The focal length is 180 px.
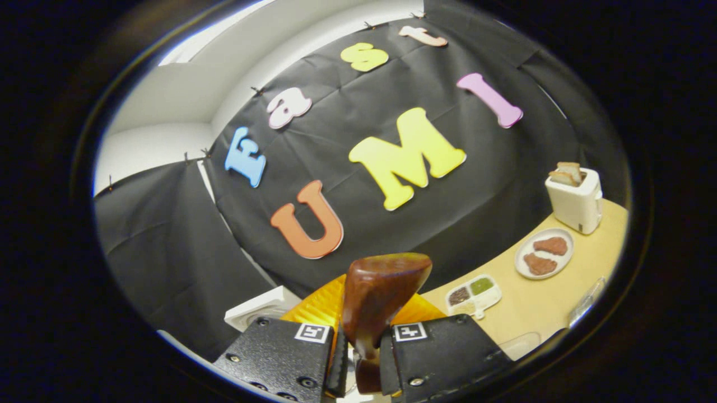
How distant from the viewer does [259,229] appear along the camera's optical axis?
0.718 m

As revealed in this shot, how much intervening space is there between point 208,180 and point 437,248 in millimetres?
1232

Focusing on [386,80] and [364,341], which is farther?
[386,80]

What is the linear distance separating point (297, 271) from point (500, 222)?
2.773 feet

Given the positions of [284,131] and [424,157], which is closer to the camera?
[424,157]

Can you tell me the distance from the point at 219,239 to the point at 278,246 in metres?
0.369

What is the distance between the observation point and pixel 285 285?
2.254 ft

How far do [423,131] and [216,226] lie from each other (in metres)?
1.086

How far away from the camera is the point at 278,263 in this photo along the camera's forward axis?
0.692 metres

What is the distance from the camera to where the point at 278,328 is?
6.1cm

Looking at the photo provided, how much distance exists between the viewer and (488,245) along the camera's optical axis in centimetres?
56.0

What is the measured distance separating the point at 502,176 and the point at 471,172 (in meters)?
0.139

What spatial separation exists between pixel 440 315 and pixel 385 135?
676mm

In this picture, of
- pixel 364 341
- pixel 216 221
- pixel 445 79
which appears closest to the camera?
pixel 364 341

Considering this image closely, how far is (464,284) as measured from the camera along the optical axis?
47.9 cm

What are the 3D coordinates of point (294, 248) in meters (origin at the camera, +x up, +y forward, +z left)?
(-0.200, 0.694, 0.277)

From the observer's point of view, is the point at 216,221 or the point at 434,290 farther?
the point at 216,221

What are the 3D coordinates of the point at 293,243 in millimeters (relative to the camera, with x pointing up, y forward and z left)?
(-176, 695, 280)

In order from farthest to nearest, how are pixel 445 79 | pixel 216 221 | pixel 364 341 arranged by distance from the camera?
1. pixel 216 221
2. pixel 445 79
3. pixel 364 341

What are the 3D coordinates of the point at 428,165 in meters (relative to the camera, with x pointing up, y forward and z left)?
(0.161, 0.608, -0.241)

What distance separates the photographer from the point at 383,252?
0.640 metres

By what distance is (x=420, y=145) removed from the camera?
61.0cm

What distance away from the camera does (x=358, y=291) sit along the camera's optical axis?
62mm
